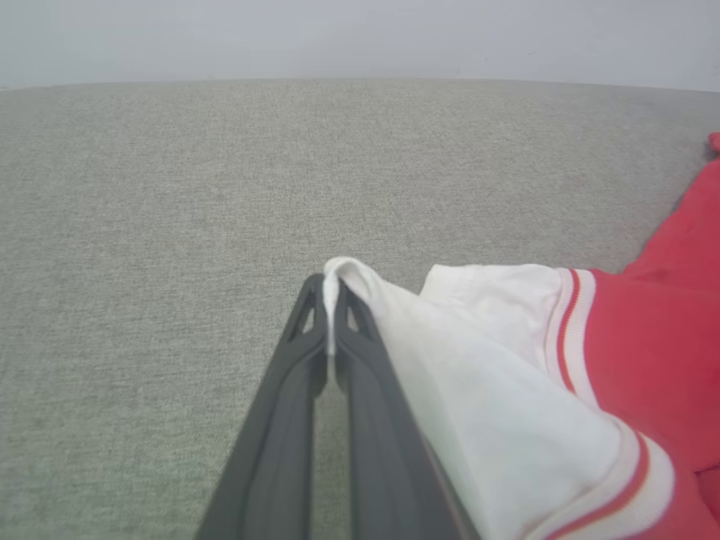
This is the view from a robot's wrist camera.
For the spot at pixel (661, 144) and the spot at pixel (233, 406), whose distance to the camera is larger?

the spot at pixel (661, 144)

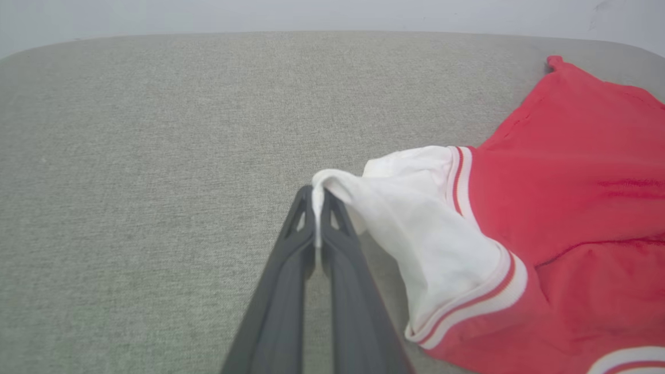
For the spot at pixel (121, 85) and the spot at pixel (165, 320), whose distance to the camera is larger?

the spot at pixel (121, 85)

